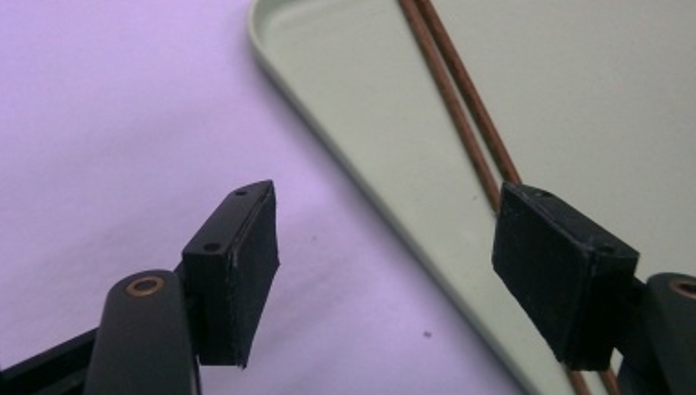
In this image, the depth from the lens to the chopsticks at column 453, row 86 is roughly 21.2 cm.
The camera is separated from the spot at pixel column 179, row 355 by 5.4 cm.
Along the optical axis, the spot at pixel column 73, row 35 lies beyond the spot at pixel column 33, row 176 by 3.0 cm.
